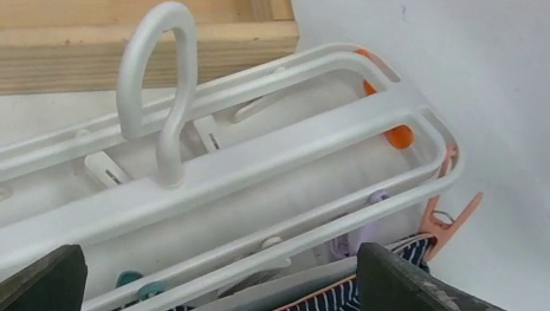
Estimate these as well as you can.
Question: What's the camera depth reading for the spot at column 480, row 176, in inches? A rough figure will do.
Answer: The spot at column 480, row 176 sits about 16in away.

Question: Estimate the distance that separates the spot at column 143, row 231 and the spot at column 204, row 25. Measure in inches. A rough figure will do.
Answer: I get 6in.

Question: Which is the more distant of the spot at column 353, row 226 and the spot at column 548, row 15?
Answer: The spot at column 548, row 15 is more distant.

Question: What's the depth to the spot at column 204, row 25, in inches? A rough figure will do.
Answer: Looks like 13in.

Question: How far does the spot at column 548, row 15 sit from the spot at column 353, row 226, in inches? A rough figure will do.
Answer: Somewhere around 13in.

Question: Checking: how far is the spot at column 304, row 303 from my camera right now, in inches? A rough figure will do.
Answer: Maybe 11in.

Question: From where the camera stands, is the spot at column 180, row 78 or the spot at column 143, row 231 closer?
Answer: That would be the spot at column 180, row 78.

